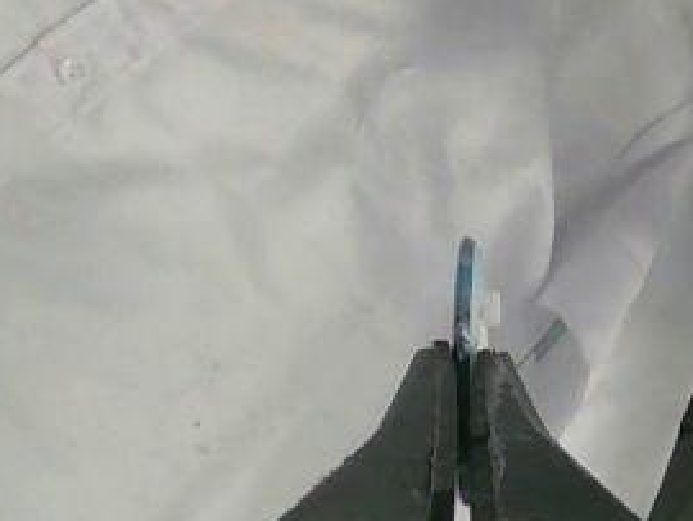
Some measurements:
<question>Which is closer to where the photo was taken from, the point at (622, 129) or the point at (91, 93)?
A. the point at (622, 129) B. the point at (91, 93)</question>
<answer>B.</answer>
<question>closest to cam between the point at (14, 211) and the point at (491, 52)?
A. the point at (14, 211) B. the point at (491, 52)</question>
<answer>A.</answer>
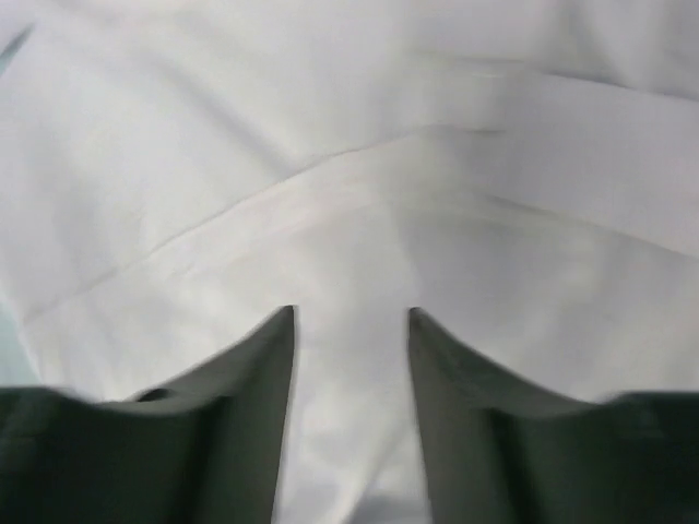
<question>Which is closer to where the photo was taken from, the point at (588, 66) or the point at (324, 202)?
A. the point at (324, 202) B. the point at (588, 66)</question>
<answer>B.</answer>
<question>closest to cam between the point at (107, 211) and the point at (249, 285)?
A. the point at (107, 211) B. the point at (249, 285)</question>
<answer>B.</answer>
